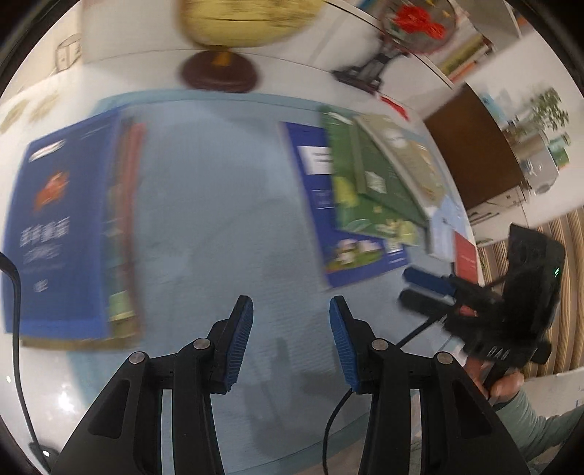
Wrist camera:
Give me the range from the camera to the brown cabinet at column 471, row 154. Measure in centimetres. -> 50.1 centimetres
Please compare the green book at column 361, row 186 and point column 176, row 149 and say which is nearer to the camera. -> point column 176, row 149
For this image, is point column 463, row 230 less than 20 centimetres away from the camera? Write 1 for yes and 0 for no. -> 0
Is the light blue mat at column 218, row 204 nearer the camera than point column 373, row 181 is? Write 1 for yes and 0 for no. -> 1
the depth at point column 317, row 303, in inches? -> 8.7 inches
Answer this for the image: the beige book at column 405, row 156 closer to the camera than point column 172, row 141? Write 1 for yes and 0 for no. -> 0
